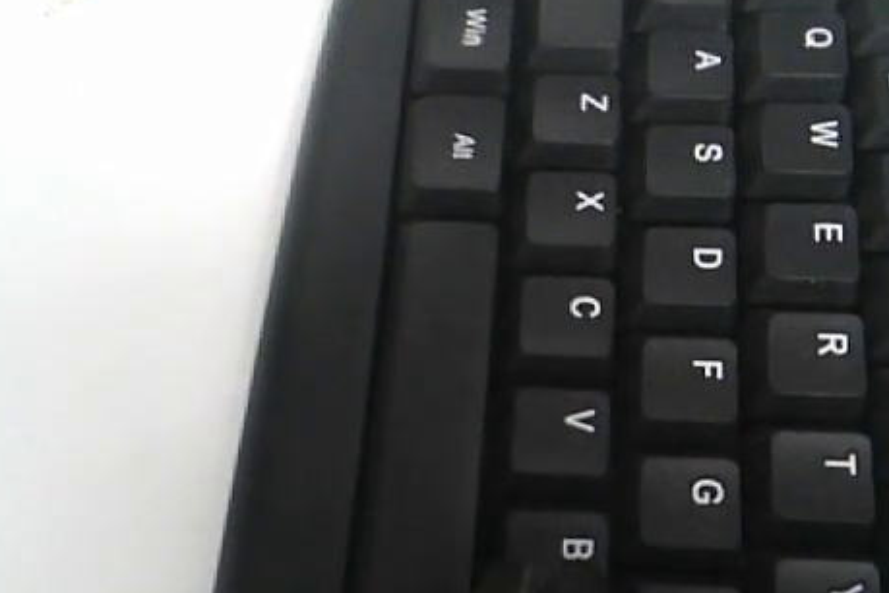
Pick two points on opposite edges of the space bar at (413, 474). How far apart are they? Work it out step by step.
Actual size ≈ 1.7 cm
Endpoints: (368, 469), (480, 482)
Apparent size = √((480 - 368)² + (482 - 469)²) = 113 px
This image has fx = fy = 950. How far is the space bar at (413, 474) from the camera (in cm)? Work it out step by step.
Distance = focal length × actual size / apparent size = 950 × 1.7 / 113 = 14.3 cm
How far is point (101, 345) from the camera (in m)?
0.167
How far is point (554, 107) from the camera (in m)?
0.160
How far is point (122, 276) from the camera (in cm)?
17.1
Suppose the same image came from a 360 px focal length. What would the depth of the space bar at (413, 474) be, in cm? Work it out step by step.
Distance = focal length × actual size / apparent size = 360 × 1.7 / 113 = 5.4 cm
